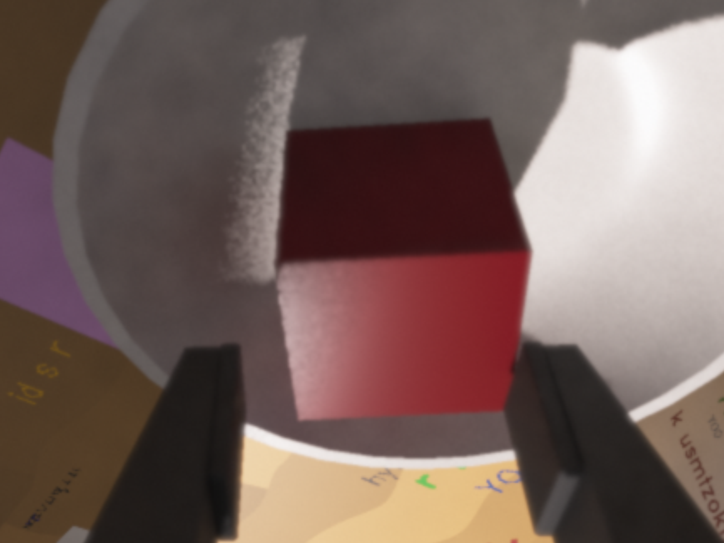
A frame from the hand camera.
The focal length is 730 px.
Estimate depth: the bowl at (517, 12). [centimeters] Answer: 10.1 cm, roughly.
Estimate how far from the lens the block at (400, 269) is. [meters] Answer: I'd say 0.088 m.
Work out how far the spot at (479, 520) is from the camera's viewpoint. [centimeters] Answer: Maybe 19.9 cm.
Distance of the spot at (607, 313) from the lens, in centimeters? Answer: Estimated at 13.0 cm.
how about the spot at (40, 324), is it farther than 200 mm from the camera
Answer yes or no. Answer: no
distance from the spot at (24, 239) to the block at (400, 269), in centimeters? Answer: Estimated: 7.7 cm.
